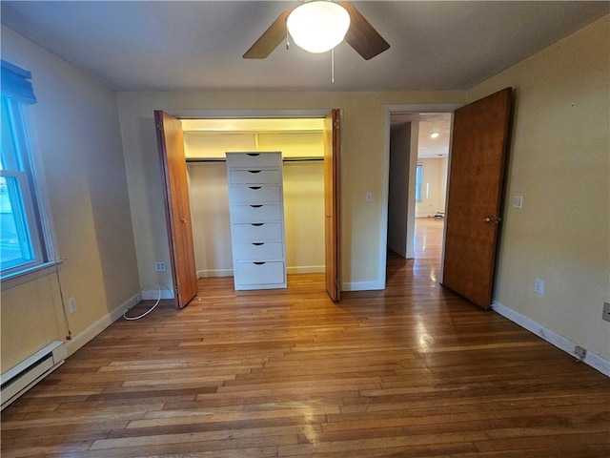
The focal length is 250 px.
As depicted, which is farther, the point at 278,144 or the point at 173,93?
the point at 278,144

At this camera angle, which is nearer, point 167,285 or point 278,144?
point 167,285

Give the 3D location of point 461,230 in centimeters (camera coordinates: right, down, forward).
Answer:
(169, 2, 274)

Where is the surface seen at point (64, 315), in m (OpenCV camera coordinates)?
(-1.80, 0.64, 1.90)

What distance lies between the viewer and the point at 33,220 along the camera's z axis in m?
1.73

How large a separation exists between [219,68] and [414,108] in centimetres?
200

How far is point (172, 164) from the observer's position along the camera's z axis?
250 centimetres

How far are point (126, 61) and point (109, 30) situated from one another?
1.40ft

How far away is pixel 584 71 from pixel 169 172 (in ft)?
10.7

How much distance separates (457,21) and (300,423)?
2.49 meters

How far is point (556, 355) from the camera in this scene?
71.3 inches

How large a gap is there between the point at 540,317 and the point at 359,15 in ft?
8.26

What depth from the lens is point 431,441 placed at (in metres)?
1.23

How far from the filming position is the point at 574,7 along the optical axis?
1.46 meters

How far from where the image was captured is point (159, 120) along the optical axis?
2334 mm

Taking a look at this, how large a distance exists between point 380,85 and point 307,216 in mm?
1776

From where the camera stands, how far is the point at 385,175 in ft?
9.40

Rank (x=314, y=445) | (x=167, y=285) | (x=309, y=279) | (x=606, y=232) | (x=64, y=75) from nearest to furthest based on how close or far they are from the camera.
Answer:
(x=314, y=445) → (x=606, y=232) → (x=64, y=75) → (x=167, y=285) → (x=309, y=279)

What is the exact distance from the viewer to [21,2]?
4.38 ft

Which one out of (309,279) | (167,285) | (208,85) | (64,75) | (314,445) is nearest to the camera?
(314,445)

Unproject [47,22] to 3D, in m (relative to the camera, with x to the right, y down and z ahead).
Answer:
(-1.53, -1.22, 1.51)

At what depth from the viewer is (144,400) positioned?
4.90 feet

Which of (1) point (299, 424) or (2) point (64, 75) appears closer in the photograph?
(1) point (299, 424)
